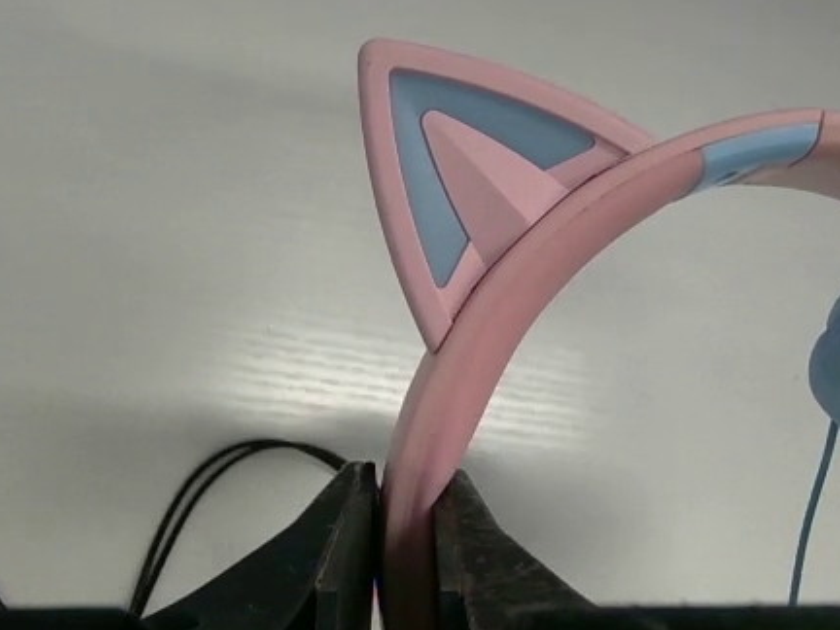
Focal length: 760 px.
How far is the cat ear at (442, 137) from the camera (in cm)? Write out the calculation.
Actual size ≈ 4.1 cm
Endpoints: (362, 52), (528, 229)
Size in pixels = √((528 − 362)² + (229 − 52)²) = 243 px
Distance = focal length × actual size ÷ size in pixels = 760 × 4.1 ÷ 243 = 12.8 cm
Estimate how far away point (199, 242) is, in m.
0.27
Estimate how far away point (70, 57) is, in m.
0.26
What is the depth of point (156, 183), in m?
0.27
